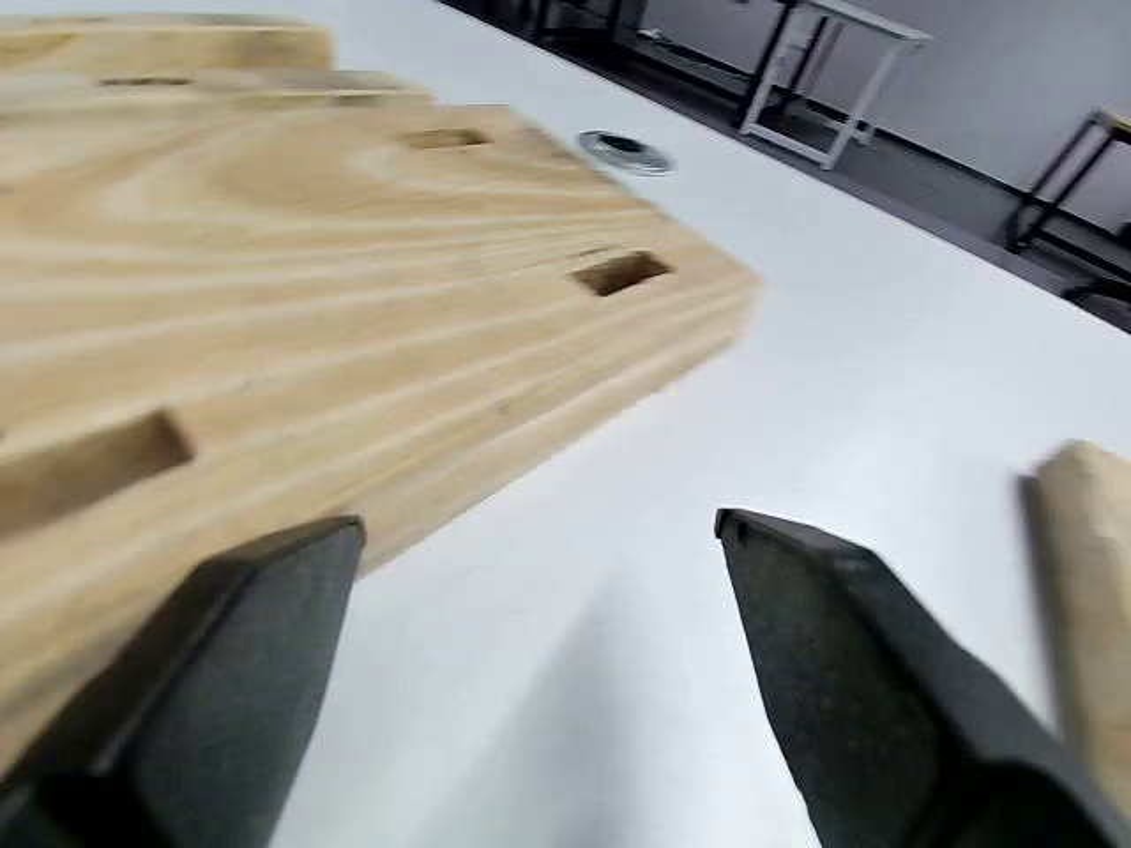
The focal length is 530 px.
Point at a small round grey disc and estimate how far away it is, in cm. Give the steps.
Position in the image: (619, 151)
Endpoints: (578, 137), (672, 169)
Size in pixels = sqrt((672 - 578)^2 + (169 - 137)^2) = 99 px
True size ≈ 6.3 cm
Depth = focal length * true size / size in pixels = 530 * 6.3 / 99 = 33.7 cm
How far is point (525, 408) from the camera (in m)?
0.131
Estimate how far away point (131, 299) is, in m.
0.109
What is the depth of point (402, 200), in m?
0.166
